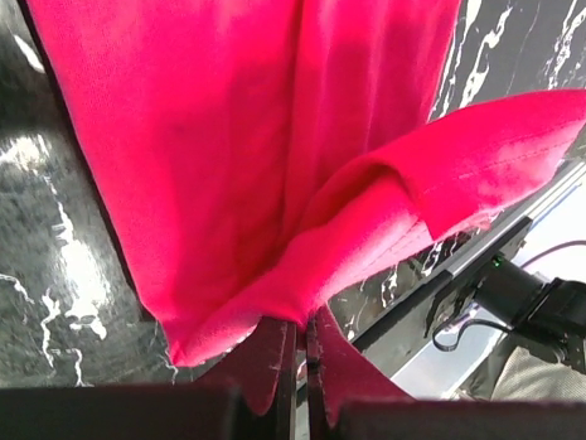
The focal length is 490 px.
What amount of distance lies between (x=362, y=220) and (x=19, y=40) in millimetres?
107

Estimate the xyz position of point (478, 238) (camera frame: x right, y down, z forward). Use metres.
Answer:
(0.198, 0.020, 0.517)

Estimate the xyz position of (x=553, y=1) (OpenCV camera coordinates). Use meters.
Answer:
(0.176, -0.147, 0.329)

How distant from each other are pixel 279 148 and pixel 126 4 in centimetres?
8.4

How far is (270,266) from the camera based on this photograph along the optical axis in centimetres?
23.5

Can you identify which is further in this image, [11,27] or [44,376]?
[44,376]

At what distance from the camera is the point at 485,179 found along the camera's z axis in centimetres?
17.6

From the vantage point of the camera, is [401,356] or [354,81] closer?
[354,81]

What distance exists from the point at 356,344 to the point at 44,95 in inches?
4.20

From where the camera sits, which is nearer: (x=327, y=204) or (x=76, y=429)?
(x=76, y=429)

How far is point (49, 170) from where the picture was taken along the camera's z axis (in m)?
0.149

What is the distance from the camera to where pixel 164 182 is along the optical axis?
0.170 meters

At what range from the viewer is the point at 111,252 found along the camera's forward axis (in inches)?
7.14

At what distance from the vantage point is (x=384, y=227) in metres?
0.162

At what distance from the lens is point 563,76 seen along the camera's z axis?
0.422 m

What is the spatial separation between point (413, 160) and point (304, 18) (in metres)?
0.061

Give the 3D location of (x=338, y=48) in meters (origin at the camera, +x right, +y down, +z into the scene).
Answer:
(0.017, -0.065, 0.188)

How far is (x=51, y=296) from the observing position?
0.173 m

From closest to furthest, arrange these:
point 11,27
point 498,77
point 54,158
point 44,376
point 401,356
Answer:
point 11,27 → point 54,158 → point 44,376 → point 498,77 → point 401,356

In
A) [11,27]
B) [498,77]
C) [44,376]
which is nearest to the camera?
[11,27]

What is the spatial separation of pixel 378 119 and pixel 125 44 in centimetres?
13.3

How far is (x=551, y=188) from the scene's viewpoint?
2.042 feet

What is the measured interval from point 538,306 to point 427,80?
369 mm
